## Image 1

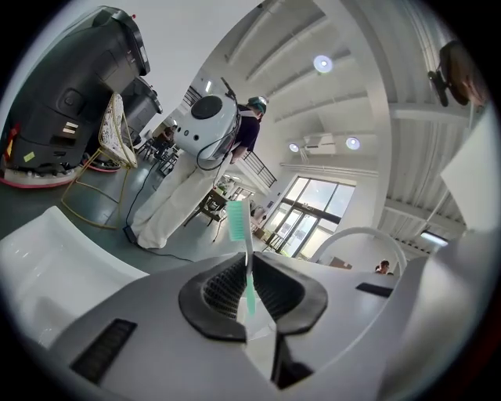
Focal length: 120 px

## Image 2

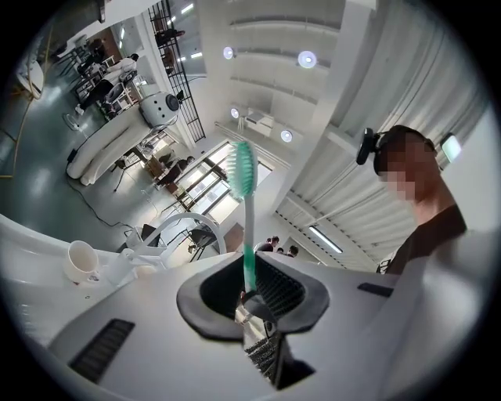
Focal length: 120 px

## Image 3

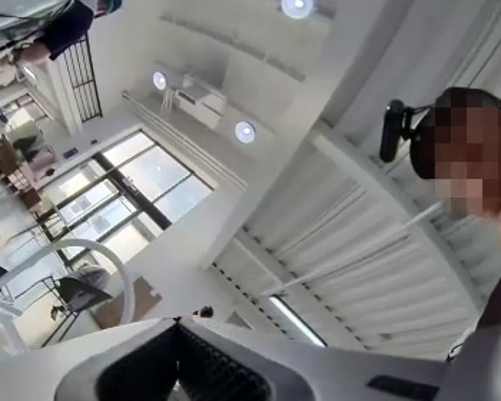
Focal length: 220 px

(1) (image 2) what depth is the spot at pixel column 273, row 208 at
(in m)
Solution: 4.15 m
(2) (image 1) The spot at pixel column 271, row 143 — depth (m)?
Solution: 6.43 m
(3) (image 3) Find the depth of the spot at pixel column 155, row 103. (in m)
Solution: 6.07 m
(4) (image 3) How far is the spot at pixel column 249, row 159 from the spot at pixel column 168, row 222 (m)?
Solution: 2.87 m
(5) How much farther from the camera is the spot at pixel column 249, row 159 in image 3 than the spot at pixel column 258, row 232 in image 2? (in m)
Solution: 1.75 m
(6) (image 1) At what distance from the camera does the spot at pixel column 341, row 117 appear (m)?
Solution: 3.41 m
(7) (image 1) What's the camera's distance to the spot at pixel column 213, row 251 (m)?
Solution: 1.48 m
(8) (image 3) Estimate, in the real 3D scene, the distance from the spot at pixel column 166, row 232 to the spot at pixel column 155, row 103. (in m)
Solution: 4.25 m
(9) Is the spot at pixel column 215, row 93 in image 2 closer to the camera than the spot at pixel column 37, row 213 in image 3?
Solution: no
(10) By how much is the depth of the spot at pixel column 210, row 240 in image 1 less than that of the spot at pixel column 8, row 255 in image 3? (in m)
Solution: 0.36 m
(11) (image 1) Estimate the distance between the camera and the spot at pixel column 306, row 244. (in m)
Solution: 4.42 m
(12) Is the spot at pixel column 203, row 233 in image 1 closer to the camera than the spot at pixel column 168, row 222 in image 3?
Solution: yes
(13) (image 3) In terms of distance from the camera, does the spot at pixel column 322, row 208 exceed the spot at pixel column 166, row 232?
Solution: no
